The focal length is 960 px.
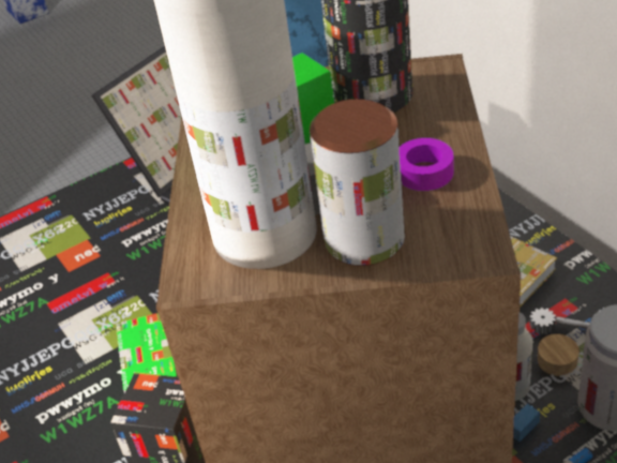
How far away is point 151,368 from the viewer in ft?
3.974

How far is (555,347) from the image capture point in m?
1.223

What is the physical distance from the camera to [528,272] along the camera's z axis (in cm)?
132.7

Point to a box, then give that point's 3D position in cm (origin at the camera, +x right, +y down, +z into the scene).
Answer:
(163, 448), at (-15.0, 22.4, 100.3)

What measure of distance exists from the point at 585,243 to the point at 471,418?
0.833m

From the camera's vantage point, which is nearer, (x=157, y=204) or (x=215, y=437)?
(x=215, y=437)

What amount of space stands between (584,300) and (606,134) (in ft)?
0.969

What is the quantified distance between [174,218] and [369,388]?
227 millimetres

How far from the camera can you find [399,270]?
77.1cm

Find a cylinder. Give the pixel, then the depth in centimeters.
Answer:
(558, 355), 121.3 centimeters

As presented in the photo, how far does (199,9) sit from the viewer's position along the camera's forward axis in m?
0.638

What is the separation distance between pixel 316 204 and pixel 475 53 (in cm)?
91.6

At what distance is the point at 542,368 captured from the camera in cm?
122.4

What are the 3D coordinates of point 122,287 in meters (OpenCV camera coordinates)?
(-0.272, 0.083, 1.432)

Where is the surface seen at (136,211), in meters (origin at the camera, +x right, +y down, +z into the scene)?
(-0.274, -0.032, 1.561)

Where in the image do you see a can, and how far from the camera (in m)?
(359, 181), 0.717 m

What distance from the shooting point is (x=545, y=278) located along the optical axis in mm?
1346

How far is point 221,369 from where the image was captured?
81.8 centimetres
